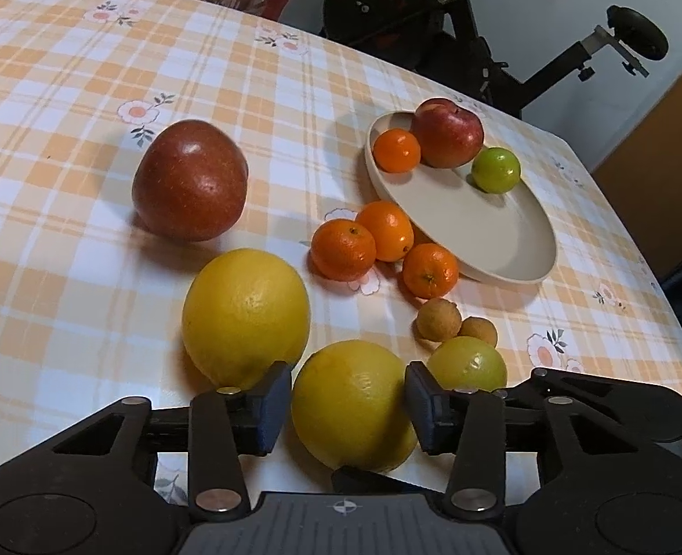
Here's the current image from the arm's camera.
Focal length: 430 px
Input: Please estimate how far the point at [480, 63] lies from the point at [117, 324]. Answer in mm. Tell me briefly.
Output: About 1136 mm apart.
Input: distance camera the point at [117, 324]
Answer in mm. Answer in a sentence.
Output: The camera is 184 mm from the point at [117, 324].
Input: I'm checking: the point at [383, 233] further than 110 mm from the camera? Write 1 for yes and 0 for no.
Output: 1
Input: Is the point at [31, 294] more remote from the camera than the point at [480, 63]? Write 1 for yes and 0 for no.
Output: 0
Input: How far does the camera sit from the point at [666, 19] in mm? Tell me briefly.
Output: Approximately 918 mm.
